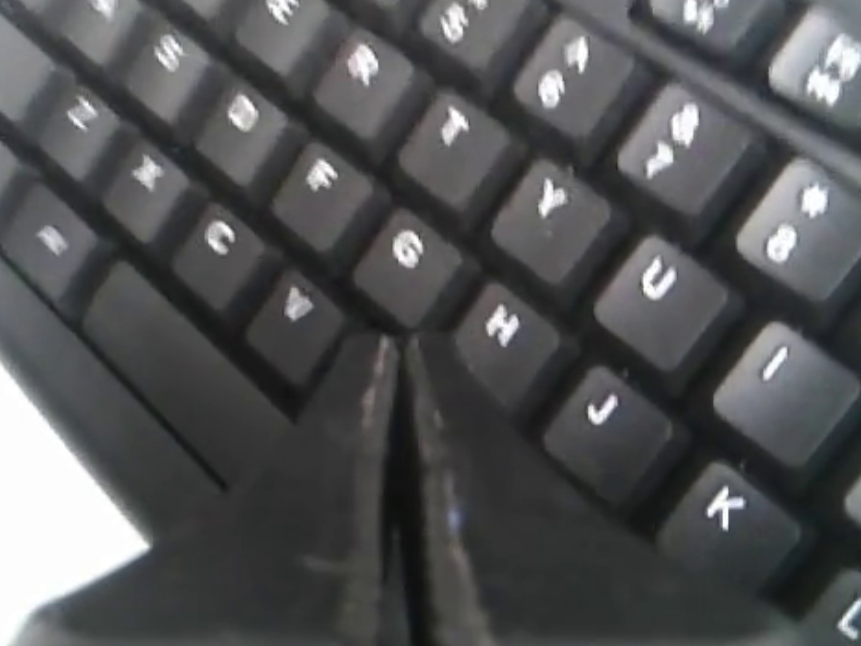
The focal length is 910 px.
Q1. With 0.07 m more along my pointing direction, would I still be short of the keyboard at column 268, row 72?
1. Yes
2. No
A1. 2

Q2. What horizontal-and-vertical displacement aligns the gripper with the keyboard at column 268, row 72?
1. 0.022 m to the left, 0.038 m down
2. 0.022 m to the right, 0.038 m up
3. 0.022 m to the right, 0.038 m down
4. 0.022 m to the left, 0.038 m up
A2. 4

